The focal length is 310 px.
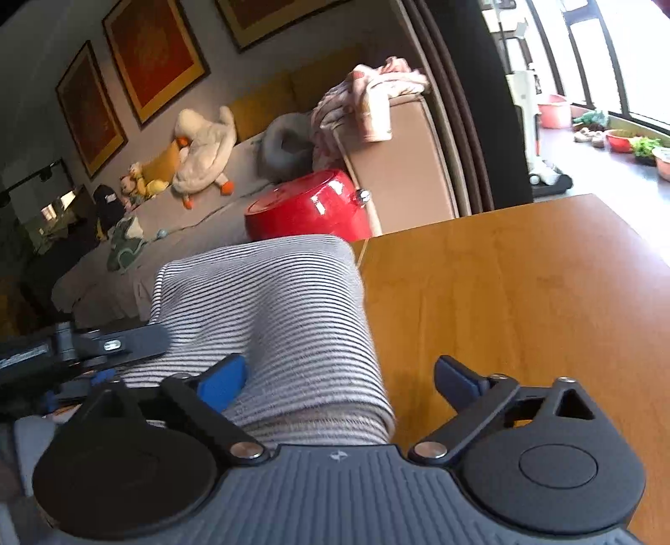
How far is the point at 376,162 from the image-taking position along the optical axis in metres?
0.72

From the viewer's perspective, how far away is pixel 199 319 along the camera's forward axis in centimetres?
18.1

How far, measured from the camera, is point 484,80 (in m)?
0.90

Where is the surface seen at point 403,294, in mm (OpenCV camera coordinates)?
(50, 7, 240)

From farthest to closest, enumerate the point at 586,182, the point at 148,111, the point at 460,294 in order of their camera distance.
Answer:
the point at 148,111 > the point at 586,182 > the point at 460,294

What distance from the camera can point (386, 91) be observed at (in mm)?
646

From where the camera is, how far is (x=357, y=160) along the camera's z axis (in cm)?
72.9

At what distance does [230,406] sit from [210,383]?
27 millimetres

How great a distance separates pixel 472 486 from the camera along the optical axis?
0.04m

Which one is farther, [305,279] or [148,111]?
[148,111]

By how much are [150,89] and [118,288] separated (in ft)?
4.33

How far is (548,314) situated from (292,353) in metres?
0.15

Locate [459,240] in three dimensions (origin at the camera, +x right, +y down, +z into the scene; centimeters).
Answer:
(11.1, -4.2, 27.4)

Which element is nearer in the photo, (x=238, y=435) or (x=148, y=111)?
(x=238, y=435)

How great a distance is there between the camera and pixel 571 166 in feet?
4.92

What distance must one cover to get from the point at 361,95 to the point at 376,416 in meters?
0.71

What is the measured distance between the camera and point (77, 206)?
2.08 meters

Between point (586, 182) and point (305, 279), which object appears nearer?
point (305, 279)

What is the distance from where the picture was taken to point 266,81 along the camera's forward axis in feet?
4.47

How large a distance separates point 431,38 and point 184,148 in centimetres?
158.9

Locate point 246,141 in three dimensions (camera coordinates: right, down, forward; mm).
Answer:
(-467, -727, 1420)

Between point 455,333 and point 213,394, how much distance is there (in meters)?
0.14

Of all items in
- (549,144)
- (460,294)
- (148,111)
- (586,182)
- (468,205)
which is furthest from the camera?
(549,144)
